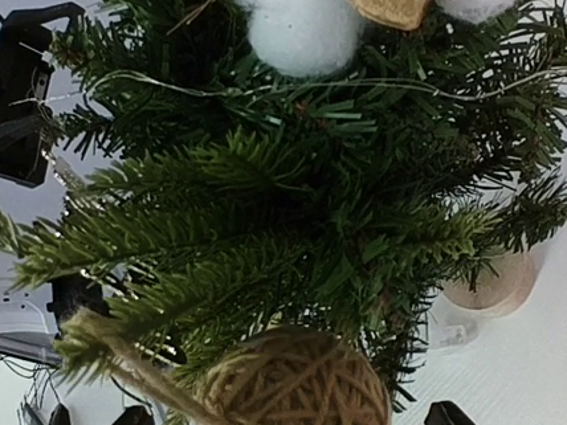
- Kindly provide the distance between the twine ball at (297, 417) and the spot at pixel (109, 86). Use a full sentence.
- As the crow flies, the twine ball at (297, 417) to the spot at pixel (109, 86) is 4.2 inches.
- Of the two, the spot at pixel (32, 211) and the twine ball at (297, 417), which is closest to the camera? Use a full sentence.
- Between the spot at pixel (32, 211) and the twine ball at (297, 417), the one that comes first in depth is the twine ball at (297, 417).
- Which is farther from the spot the photo was taken from, the spot at pixel (4, 237) or the spot at pixel (64, 411)? Use a full sentence.
- Seen from the camera, of the spot at pixel (4, 237) and the spot at pixel (64, 411) the further one is the spot at pixel (64, 411).
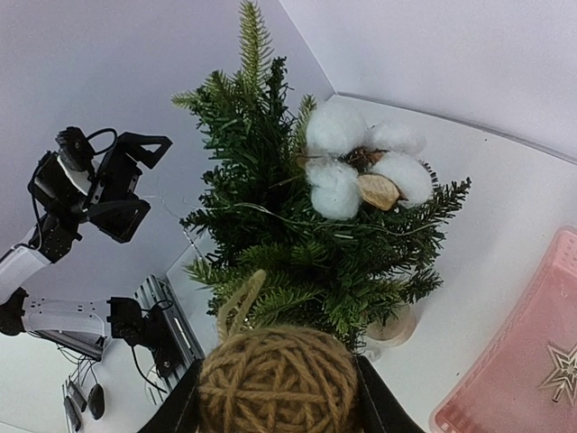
- Kindly provide the distance between the twine ball at (279, 379) and the spot at pixel (188, 147). Use a full sentence.
- As the crow flies, the twine ball at (279, 379) to the spot at pixel (188, 147) is 27.8 inches.
- Of the two, the spot at pixel (238, 271) and the twine ball at (279, 379), which is closest to the camera? Use a full sentence.
- Between the spot at pixel (238, 271) and the twine ball at (279, 379), the one that comes first in depth is the twine ball at (279, 379).
- Which is farther from the spot the photo was taken from, the spot at pixel (243, 225) or the spot at pixel (188, 147)? Use a full sentence.
- Seen from the camera, of the spot at pixel (243, 225) and the spot at pixel (188, 147) the further one is the spot at pixel (188, 147).
